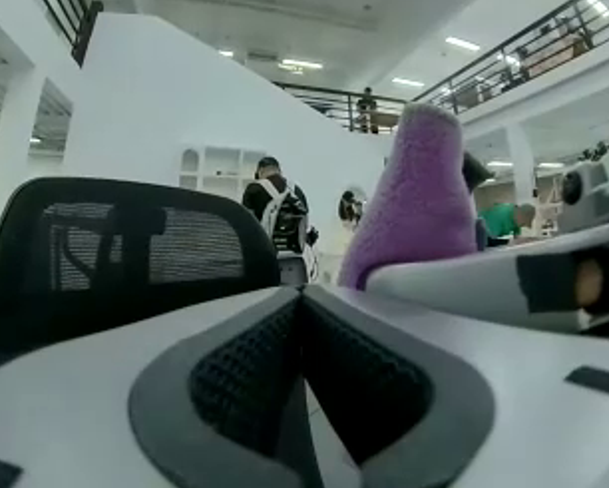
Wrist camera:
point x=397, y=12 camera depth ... 4.8 metres
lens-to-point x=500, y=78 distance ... 3.7 metres
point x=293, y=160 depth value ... 3.1 metres
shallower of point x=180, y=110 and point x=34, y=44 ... point x=34, y=44
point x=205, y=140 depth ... 2.8 metres
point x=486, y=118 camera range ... 3.8 metres
